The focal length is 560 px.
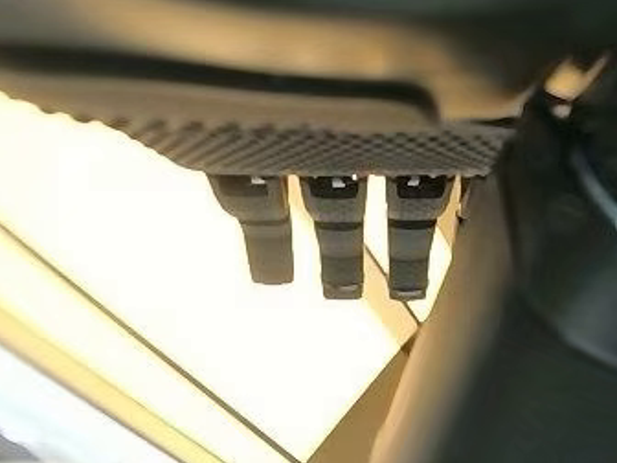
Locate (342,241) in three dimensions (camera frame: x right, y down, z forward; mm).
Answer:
(9, 3, 150)

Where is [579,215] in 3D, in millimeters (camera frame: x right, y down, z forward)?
(24, -2, 47)

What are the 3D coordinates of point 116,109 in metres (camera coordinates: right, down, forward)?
(-0.019, -0.012, 0.065)

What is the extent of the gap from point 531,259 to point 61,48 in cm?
4.5

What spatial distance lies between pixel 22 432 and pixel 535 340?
446 millimetres

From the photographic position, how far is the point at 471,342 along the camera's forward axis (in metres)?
0.053

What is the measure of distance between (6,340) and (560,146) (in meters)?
0.542

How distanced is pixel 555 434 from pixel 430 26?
0.038 m

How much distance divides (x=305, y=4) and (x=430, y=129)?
24mm

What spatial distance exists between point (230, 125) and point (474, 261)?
33 mm

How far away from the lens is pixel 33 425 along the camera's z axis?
0.428 metres

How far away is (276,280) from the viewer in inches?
6.06

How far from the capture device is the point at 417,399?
2.41 inches

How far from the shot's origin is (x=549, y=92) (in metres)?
0.055

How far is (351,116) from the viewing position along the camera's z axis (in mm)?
65

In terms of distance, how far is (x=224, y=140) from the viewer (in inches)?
2.95

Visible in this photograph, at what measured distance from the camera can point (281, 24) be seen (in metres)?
0.050

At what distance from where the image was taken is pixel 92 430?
1.610 feet
